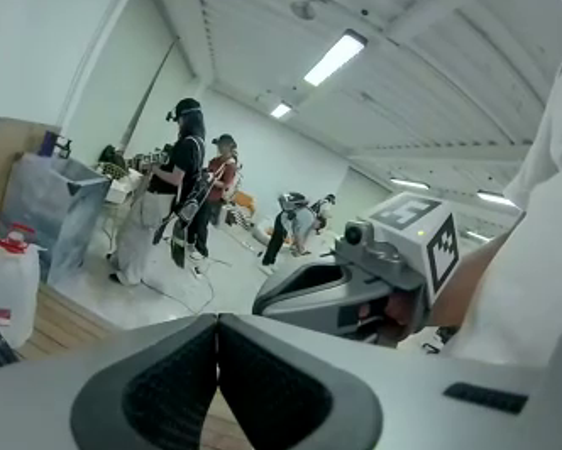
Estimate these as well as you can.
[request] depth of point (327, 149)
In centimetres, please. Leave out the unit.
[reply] 526
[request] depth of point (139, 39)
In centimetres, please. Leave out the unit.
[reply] 200
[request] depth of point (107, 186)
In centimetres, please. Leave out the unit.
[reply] 153
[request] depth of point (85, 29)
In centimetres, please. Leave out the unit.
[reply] 107
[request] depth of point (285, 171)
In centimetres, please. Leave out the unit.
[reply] 521
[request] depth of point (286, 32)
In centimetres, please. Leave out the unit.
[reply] 244
